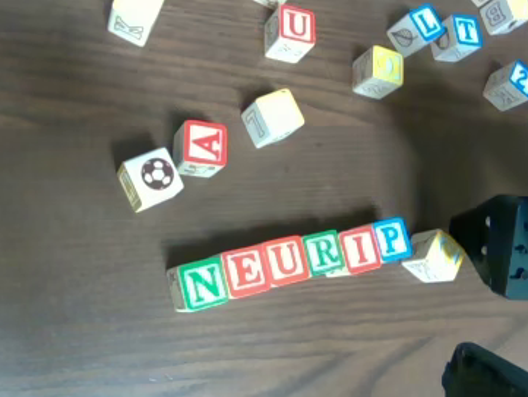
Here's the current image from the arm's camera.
1. Pick the item nearer the photo's left edge: the yellow-faced cube at pixel <378, 65> or the blue-faced cube at pixel <459, 43>?
the yellow-faced cube
2. If the arm is centered on the yellow-faced cube at pixel <378, 65> and needs to be centered on the blue-faced cube at pixel <459, 43>, does it move left or right in the camera view?
right
